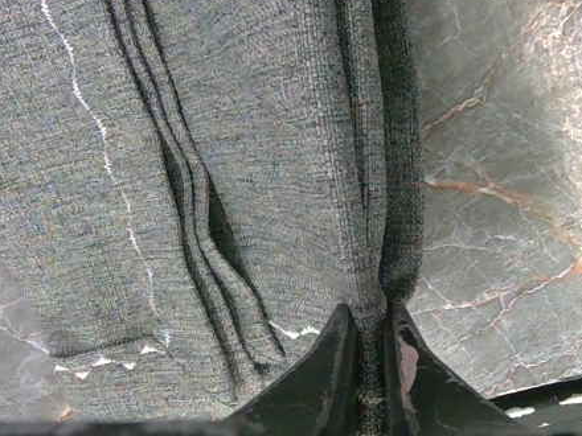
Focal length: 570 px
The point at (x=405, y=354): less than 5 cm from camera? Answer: no
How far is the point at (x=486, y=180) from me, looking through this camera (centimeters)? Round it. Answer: 17 cm
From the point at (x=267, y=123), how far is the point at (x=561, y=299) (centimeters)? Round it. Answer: 11 cm
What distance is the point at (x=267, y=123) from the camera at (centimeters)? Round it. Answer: 17 cm
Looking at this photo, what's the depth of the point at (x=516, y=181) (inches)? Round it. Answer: 7 in
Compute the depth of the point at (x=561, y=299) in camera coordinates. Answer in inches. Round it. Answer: 7 in
